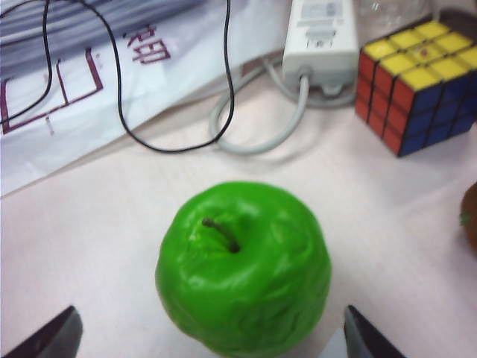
Which of the image's two halves, left or right, should you print if you want the power strip in the print?
Answer: right
If the arm reached for the image centre instead of the power strip, which way would it be off from the power strip, left or right?
Answer: left
Would rotating the camera to the left push the puzzle cube at (416, 85) further from the centre of view?
Answer: yes
